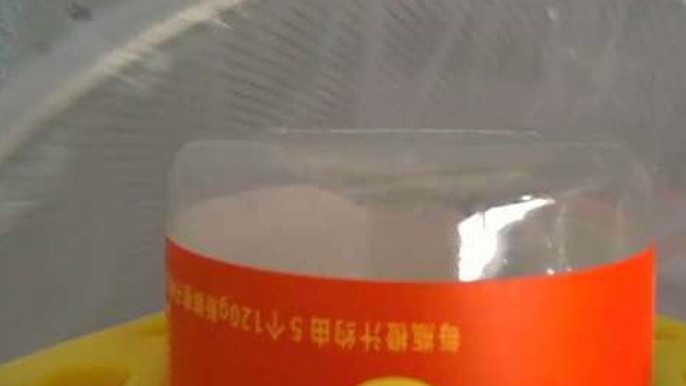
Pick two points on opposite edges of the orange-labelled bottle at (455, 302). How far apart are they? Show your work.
Actual span: about 5.3 cm
Edge pixels: (167, 302), (652, 302)
Span in the image = 652 - 167 = 485 px
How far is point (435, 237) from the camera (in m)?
0.056
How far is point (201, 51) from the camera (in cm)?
12.2
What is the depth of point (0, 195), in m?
0.097
